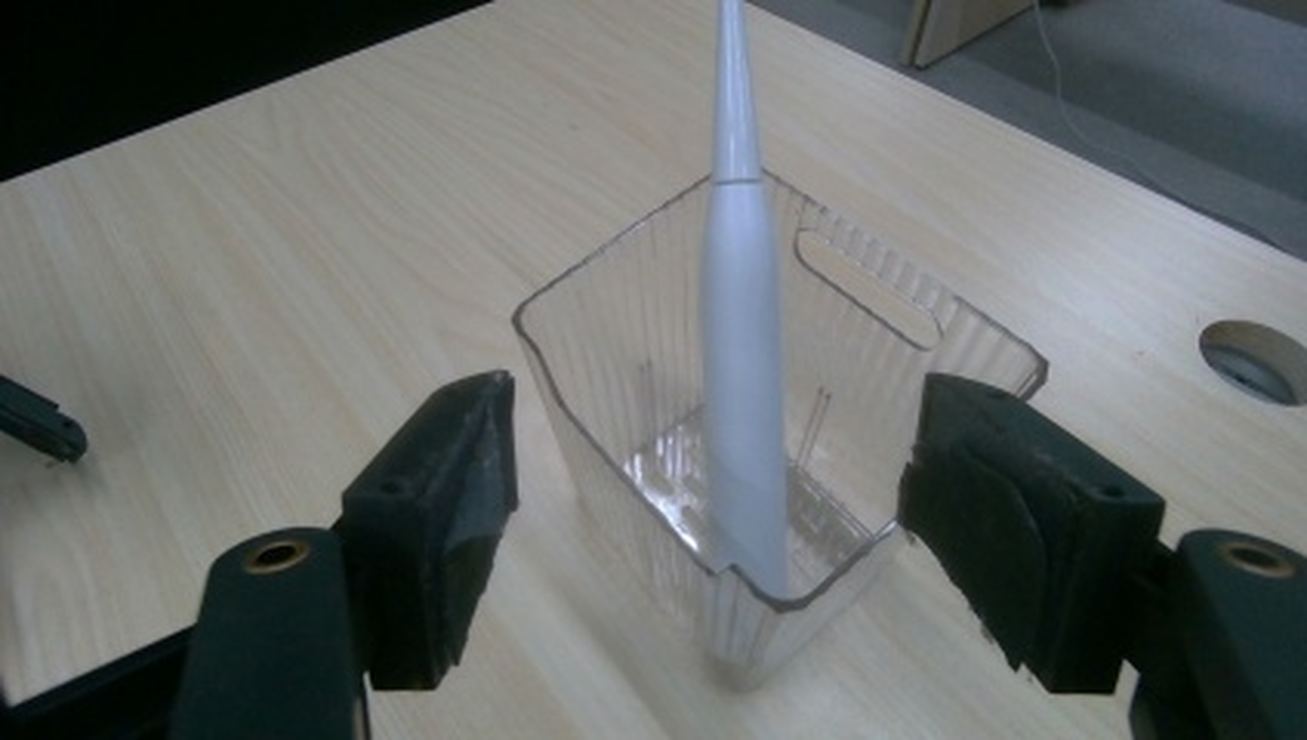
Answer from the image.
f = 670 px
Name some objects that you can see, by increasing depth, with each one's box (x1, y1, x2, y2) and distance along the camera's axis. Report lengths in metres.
white electric toothbrush: [700, 0, 789, 598]; 0.192 m
clear plastic container: [515, 173, 1048, 688]; 0.222 m

